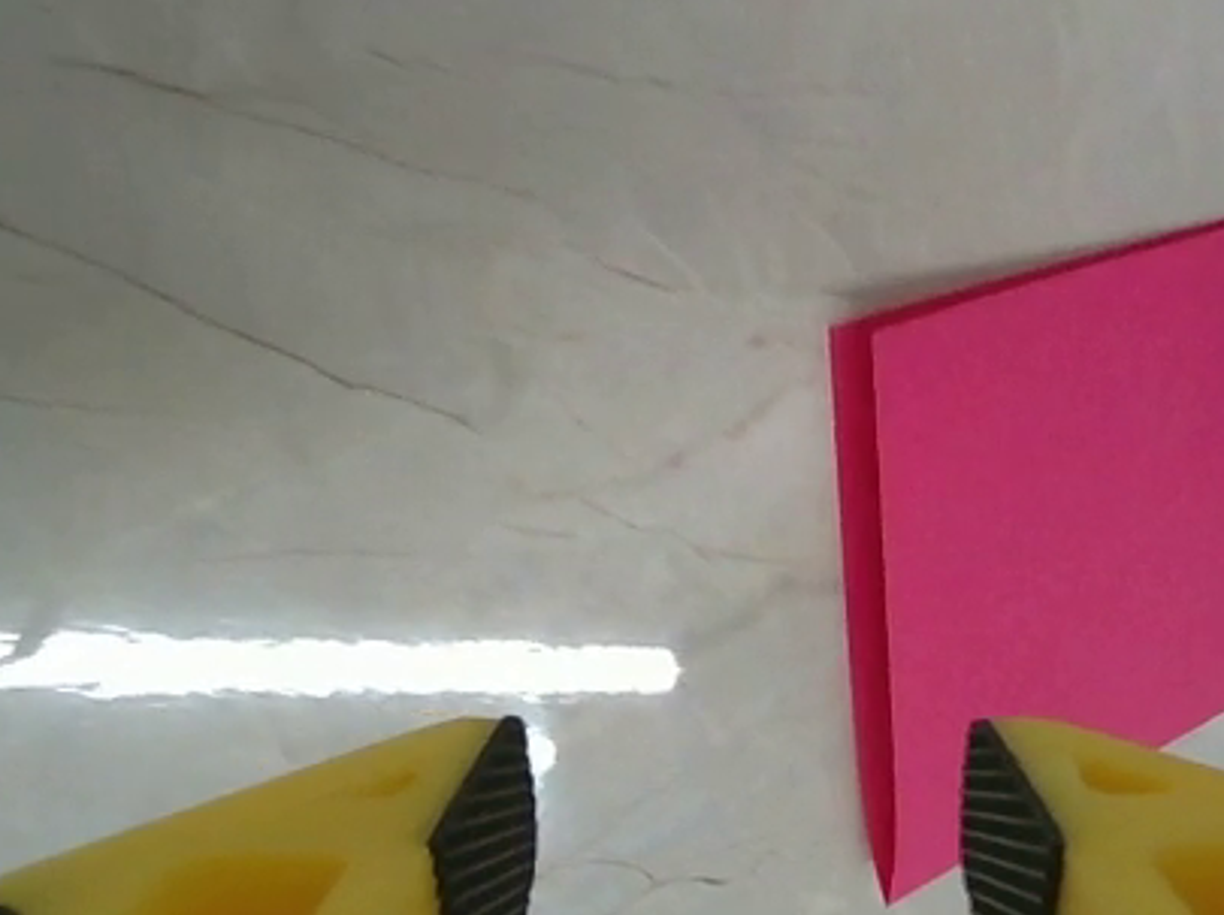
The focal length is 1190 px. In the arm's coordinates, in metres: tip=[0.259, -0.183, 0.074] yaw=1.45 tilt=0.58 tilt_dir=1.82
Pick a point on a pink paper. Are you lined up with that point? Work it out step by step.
Pink paper: at (1152, 472)
Spot straight below the gripper: (487, 527)
Error right in the picture ≈ 0.114 m
Error up in the picture ≈ -0.015 m, ignoring height (the point only appears above the landing spot because of the viewpoint)
Picture right, in the arm's axes = (cos(yaw), sin(yaw)) = (cos(1.45), sin(1.45)) = (0.121, 0.993)
Picture up, in the arm's axes = (-sin(yaw), cos(yaw)) = (-0.993, 0.121)
Move = error right · picture right + error up · picture up = 0.114 · (0.121, 0.993) + (-0.015) · (-0.993, 0.121) = (0.029, 0.111) m
New position = tip + move = (0.259, -0.183) + (0.029, 0.111) = (0.288, -0.072) m
Length of the move = √(0.029² + 0.111²) = 0.115 m
Lined up (within 0.02 m)? 0.115 ≥ 0.02, so no
